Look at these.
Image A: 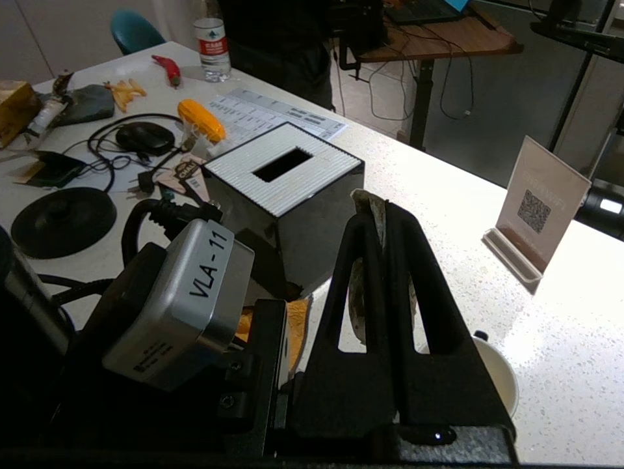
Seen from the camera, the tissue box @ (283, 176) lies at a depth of 47 cm.
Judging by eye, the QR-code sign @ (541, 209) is 49 cm from the camera.
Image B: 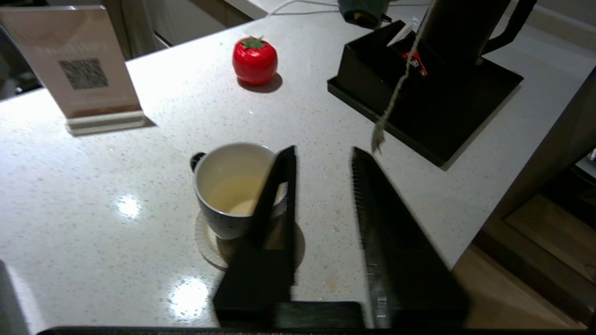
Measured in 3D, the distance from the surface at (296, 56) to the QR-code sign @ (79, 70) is 36 cm.
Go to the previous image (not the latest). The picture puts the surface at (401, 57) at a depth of 120 cm.
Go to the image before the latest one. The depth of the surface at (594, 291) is 50 cm.
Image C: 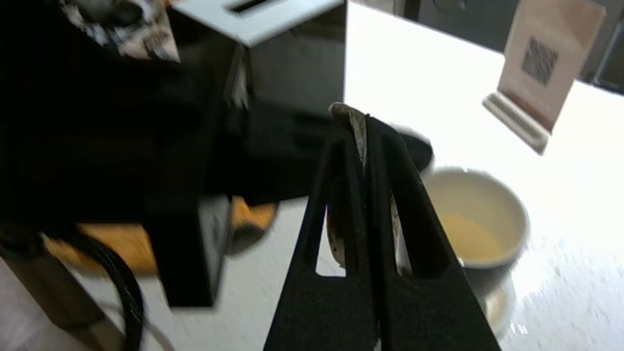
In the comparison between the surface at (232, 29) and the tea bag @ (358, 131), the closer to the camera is the tea bag @ (358, 131).
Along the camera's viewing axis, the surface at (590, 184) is 46 cm out.
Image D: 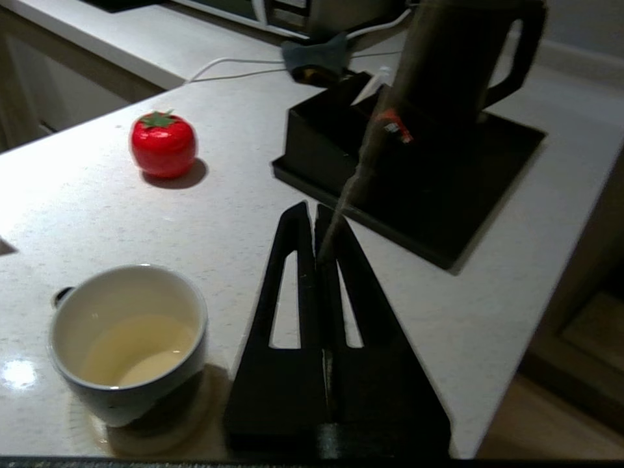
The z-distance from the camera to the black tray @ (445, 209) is 50 cm.
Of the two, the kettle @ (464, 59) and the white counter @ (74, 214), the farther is the kettle.
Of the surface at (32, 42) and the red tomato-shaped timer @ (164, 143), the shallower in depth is the red tomato-shaped timer @ (164, 143).
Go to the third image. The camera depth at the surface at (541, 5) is 46 cm.
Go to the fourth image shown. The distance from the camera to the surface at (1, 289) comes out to 36 cm.
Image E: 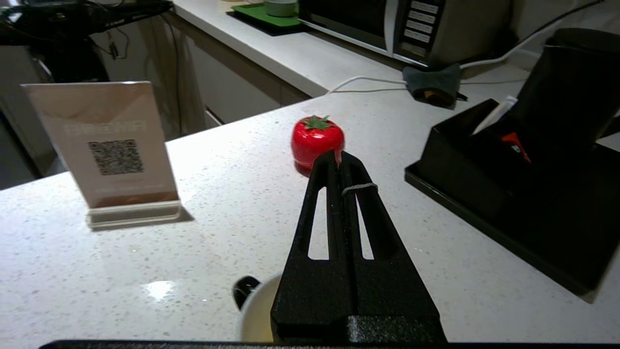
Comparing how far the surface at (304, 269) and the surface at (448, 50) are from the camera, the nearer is the surface at (304, 269).
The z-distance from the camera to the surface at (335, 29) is 86 cm.
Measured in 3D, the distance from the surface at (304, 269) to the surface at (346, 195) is 3 cm.
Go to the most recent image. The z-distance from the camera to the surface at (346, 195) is 10 cm.
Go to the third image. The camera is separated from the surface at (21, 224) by 16 cm.
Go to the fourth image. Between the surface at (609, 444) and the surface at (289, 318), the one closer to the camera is the surface at (289, 318).
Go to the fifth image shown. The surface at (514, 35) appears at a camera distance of 82 cm.
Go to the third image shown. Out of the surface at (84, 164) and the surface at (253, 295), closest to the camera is the surface at (84, 164).
